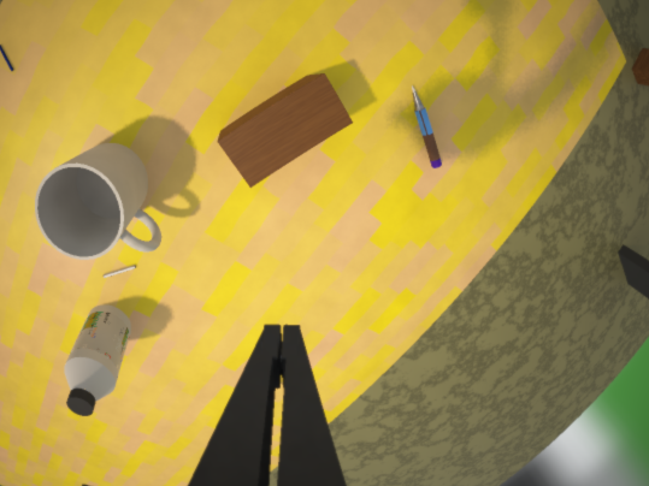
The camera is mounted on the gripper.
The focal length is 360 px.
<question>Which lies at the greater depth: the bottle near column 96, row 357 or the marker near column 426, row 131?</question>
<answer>My answer is the marker.</answer>
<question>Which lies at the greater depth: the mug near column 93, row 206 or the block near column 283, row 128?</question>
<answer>My answer is the mug.</answer>
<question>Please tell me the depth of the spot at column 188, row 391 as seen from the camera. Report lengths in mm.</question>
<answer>Around 478 mm.</answer>
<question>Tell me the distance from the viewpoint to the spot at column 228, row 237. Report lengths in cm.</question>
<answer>I'd estimate 39.5 cm.</answer>
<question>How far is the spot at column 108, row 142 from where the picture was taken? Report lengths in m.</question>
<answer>Close to 0.317 m.</answer>
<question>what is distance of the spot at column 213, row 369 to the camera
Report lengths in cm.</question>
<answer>47.0 cm.</answer>
